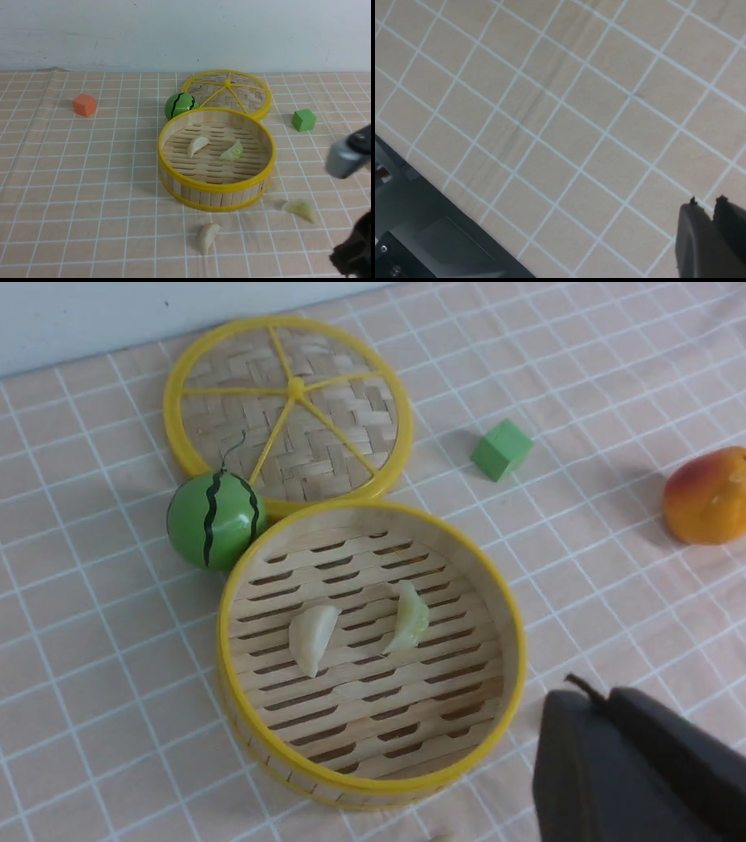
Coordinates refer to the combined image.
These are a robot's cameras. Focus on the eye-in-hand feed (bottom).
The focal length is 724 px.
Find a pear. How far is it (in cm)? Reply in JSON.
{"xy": [715, 496], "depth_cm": 59.9}
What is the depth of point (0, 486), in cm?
59.4
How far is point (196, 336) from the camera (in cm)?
68.8
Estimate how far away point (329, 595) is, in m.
0.562
